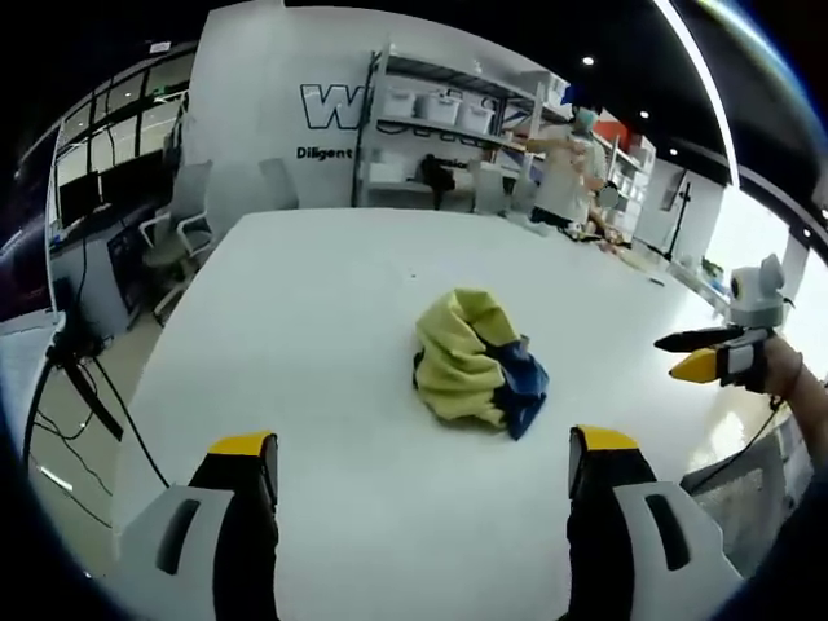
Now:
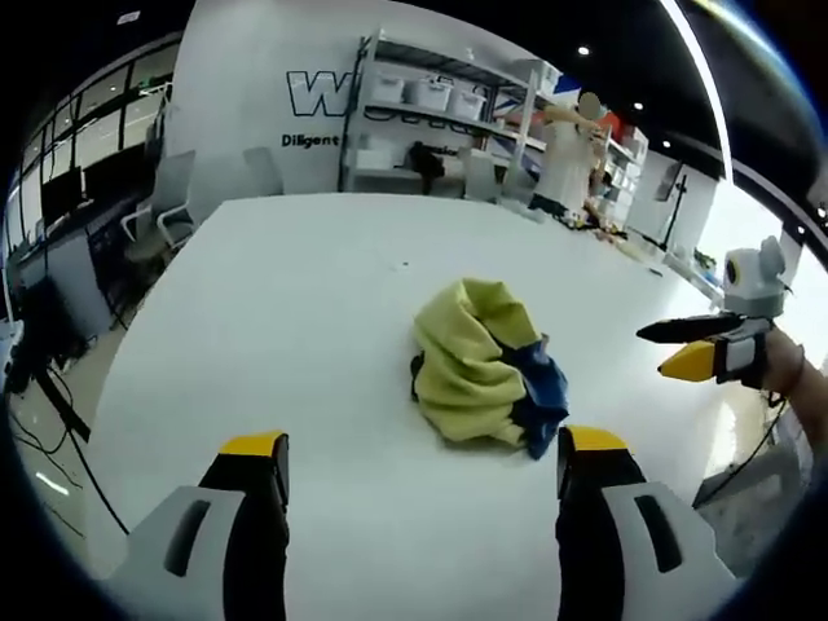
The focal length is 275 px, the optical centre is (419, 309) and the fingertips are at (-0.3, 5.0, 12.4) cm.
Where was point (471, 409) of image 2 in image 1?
[458, 393]
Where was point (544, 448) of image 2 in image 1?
[522, 430]
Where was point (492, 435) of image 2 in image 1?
[476, 415]
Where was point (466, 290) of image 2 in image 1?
[457, 298]
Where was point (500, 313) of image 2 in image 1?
[484, 316]
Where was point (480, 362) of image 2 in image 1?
[466, 355]
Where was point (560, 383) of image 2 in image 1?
[538, 376]
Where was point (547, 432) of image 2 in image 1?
[526, 417]
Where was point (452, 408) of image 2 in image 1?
[444, 392]
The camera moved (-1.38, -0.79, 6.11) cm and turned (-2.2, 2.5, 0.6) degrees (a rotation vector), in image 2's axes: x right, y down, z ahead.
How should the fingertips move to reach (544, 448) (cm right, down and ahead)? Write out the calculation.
Match in image 1: (522, 430)
Lens distortion: too large to triangulate
Depth ≈ 21.6 cm
Right of the camera ≈ 11.7 cm
Down from the camera ≈ 13.1 cm
From the fingertips = (right, down, depth) − fingertips = (11.7, 13.1, 21.6) − (-0.3, 5.0, 12.4) = (12.0, 8.1, 9.2) cm
Between the fingers? no
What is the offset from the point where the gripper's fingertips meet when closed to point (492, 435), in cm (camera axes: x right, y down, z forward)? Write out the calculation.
Match in image 1: (476, 415)
Lens distortion: too large to triangulate
Depth ≈ 21.3 cm
Right of the camera ≈ 6.2 cm
Down from the camera ≈ 10.8 cm
From the fingertips = (right, down, depth) − fingertips = (6.2, 10.8, 21.3) − (-0.3, 5.0, 12.4) = (6.5, 5.8, 8.9) cm
Between the fingers? no
